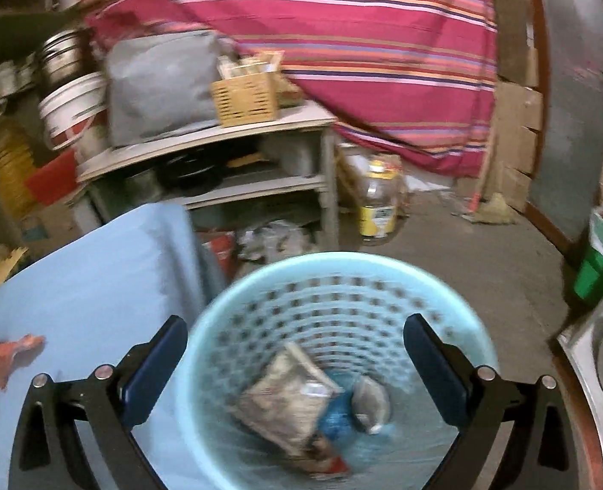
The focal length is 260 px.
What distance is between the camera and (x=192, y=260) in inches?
14.49

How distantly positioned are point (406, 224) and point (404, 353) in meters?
0.967

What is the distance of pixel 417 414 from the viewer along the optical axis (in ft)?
0.773

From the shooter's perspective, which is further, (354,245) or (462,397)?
(354,245)

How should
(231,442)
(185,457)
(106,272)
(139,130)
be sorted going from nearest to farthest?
(185,457) → (231,442) → (106,272) → (139,130)

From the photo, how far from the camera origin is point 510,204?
114.5 cm

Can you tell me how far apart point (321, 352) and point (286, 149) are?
586 mm

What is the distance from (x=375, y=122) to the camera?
0.964 m

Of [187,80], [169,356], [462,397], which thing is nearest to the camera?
[462,397]

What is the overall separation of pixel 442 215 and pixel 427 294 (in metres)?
1.131

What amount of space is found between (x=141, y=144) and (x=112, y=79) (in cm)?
25.6

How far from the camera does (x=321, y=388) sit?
11.35 inches

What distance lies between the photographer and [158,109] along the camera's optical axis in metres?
0.609

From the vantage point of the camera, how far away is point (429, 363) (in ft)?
0.274

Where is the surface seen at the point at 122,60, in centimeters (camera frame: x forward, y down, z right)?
(51.4, -56.5, -53.9)

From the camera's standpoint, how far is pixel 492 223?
1.093m

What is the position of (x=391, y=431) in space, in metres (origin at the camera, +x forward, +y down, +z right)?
(0.262, 0.238, 0.117)

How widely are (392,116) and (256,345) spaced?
1024 millimetres

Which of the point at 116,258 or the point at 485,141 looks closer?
the point at 116,258

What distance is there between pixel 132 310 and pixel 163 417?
0.140 meters

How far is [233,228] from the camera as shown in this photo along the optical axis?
97.3 centimetres

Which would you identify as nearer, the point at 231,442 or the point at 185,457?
the point at 185,457

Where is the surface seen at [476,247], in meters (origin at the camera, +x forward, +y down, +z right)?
(0.981, 0.013, 0.775)
